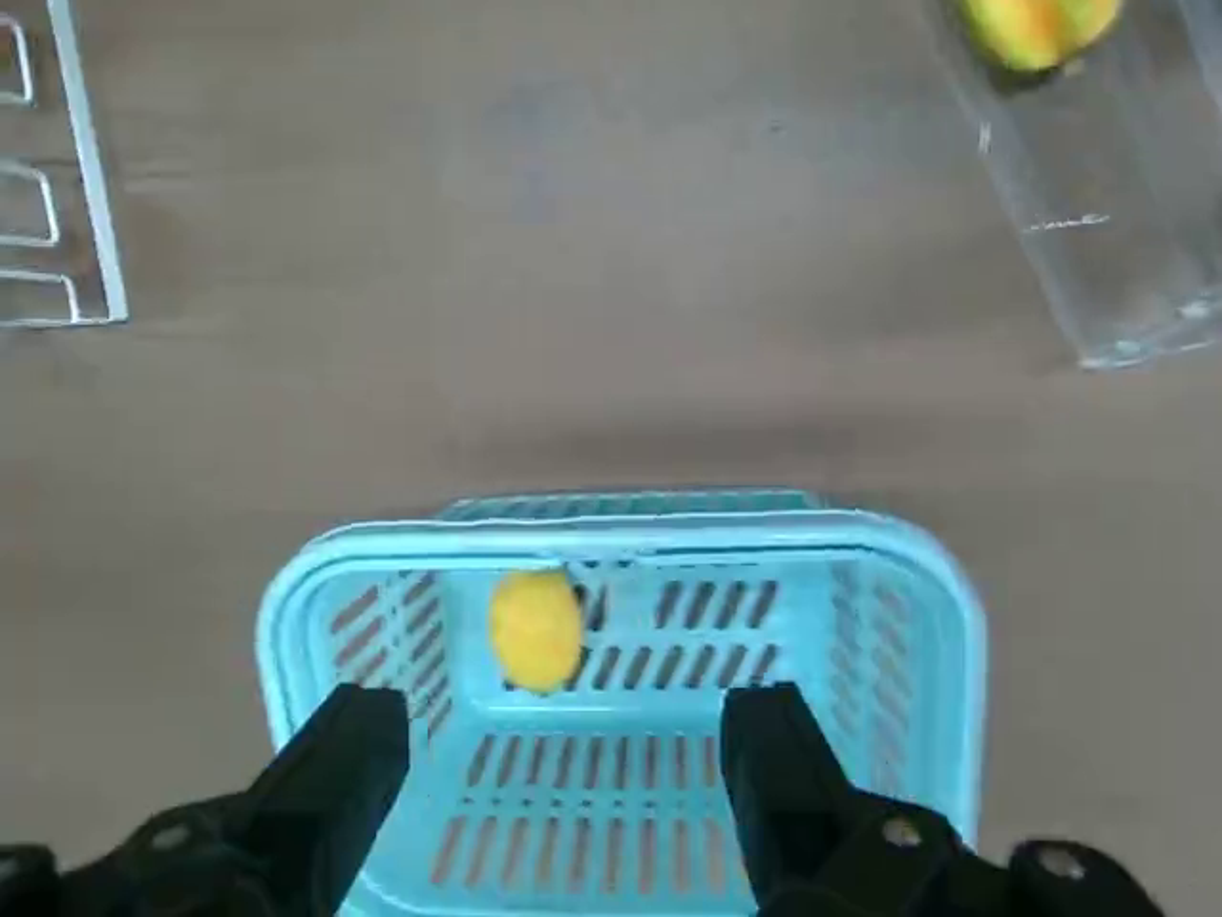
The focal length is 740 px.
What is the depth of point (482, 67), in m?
0.438
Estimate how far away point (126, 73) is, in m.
0.457
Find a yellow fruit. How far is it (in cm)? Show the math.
Pixel: (537, 610)
Endpoints: (491, 632), (581, 632)
Size in the image = 581 - 491 = 90 px
Actual size ≈ 5.6 cm
Distance = focal length · actual size / size in the image = 740 · 5.6 / 90 = 46.0 cm
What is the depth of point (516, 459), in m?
0.494
